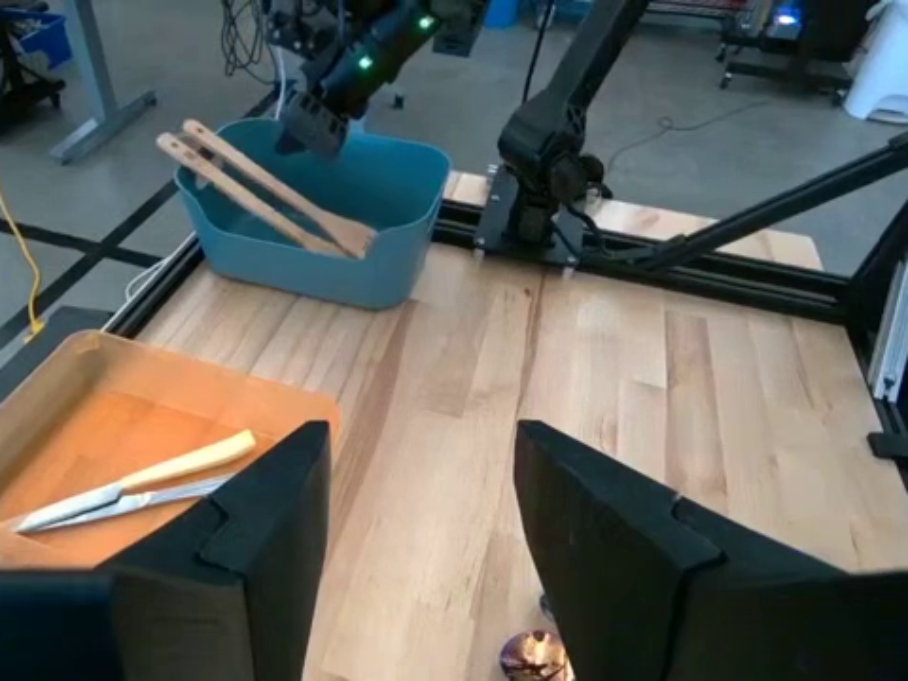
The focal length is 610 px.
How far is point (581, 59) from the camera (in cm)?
61.6
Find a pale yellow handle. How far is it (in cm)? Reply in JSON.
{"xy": [220, 453], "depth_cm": 50.9}
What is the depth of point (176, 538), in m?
0.065
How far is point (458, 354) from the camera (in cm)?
62.8
